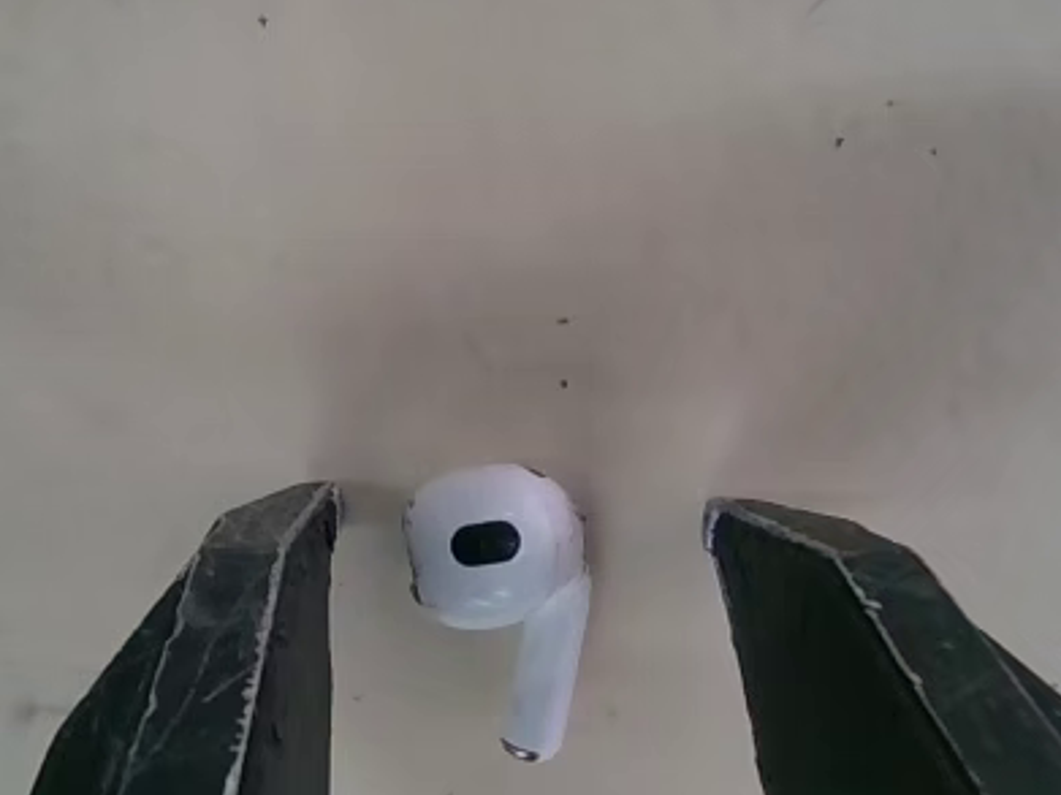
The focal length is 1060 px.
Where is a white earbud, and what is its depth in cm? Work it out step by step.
Location: (492, 533)
Edge pixels: (442, 623), (587, 603)
Size in the image = √((587 − 442)² + (623 − 603)²) = 146 px
Actual size ≈ 1.4 cm
Distance = focal length × actual size / size in the image = 1060 × 1.4 / 146 = 10.2 cm
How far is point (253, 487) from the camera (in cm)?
10.1
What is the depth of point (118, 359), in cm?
9.7
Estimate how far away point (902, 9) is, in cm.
8.7
